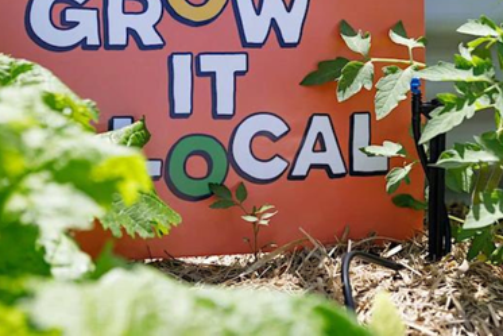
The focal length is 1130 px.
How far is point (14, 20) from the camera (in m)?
1.38
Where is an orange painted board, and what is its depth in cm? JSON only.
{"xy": [213, 56], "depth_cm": 143.5}
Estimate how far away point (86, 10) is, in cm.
139.6
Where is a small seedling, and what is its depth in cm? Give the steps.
Position in the image: (247, 216)
Edges: (217, 184), (264, 246)
Apparent size = √((264 − 217)² + (246 − 184)²) = 78 px
Real size ≈ 9.8 cm
Depth = focal length × real size ÷ apparent size = 1130 × 9.8 ÷ 78 = 142.0 cm
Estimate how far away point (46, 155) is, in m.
0.86
